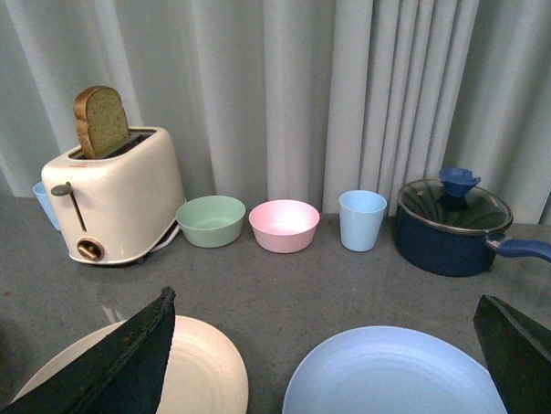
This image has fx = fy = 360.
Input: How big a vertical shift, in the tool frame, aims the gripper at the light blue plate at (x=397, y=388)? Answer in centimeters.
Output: 27.1 cm down
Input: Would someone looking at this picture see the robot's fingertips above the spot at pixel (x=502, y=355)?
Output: yes
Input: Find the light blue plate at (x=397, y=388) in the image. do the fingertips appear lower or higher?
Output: higher
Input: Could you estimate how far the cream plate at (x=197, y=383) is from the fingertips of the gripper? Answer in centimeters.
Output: 32.8 cm
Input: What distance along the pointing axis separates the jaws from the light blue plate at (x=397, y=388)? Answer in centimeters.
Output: 16.7 cm
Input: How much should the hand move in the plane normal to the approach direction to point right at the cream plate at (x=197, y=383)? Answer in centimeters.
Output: 10.7 cm left; 26.2 cm down
